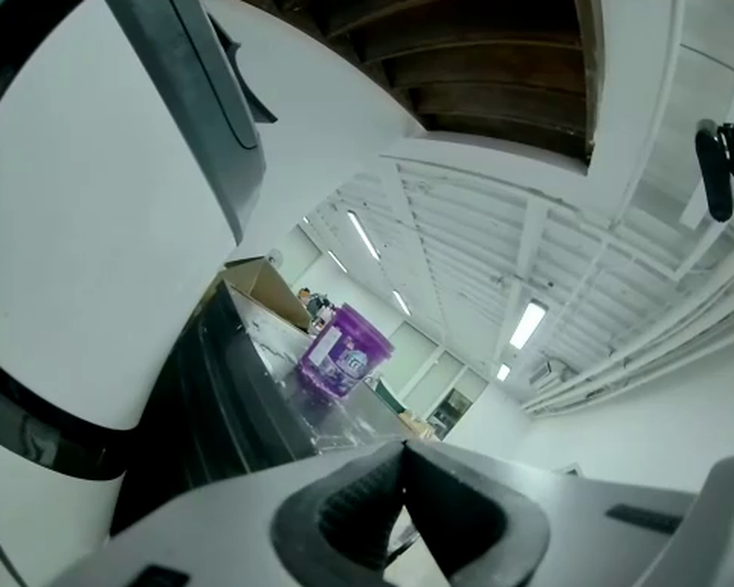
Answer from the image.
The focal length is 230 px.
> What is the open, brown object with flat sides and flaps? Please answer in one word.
Box
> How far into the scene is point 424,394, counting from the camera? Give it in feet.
15.0 ft
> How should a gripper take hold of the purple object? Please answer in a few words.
Grip its upper rim gently.
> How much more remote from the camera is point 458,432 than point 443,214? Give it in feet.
4.6 ft
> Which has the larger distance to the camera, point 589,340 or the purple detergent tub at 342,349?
point 589,340
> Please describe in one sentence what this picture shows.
A tilted, wide-angle view from a gripper shows a purple plastic tub on a surface beside an open cardboard box, in a white room with long ceiling lights.
